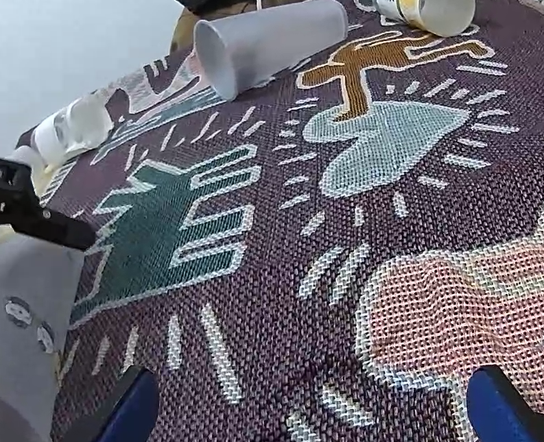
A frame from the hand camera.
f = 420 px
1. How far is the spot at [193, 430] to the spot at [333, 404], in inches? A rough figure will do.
Roughly 2 in.
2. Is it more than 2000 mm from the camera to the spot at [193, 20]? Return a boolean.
False
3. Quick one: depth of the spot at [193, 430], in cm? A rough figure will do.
Maybe 15 cm.
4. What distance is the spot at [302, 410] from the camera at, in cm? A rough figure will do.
The camera is 14 cm from the spot at [302, 410].
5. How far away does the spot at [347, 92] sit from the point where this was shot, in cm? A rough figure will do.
Roughly 32 cm from the viewpoint.
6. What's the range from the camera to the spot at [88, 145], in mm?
The depth is 474 mm.
